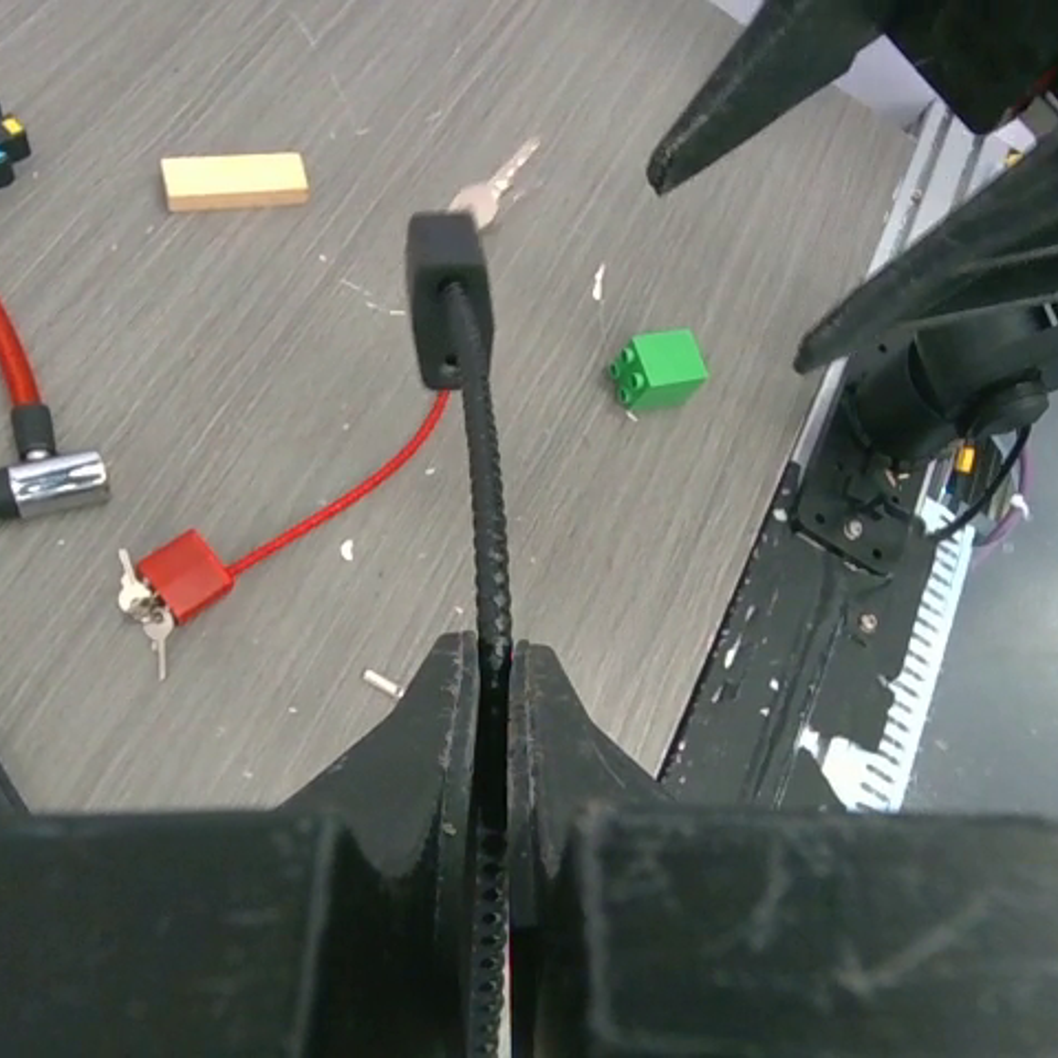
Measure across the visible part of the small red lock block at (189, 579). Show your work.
Real size ≈ 3.3 cm
Edges: (164, 548), (209, 605)
Apparent size = √((209 − 164)² + (605 − 548)²) = 73 px
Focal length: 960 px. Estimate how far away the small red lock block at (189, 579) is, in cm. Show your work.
Depth = focal length × real size / apparent size = 960 × 3.3 / 73 = 43.4 cm
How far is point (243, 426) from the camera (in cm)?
48.2
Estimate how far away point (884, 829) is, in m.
0.034
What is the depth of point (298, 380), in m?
0.499
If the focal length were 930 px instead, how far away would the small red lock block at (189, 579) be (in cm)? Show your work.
Depth = focal length × real size / apparent size = 930 × 3.3 / 73 = 42.0 cm
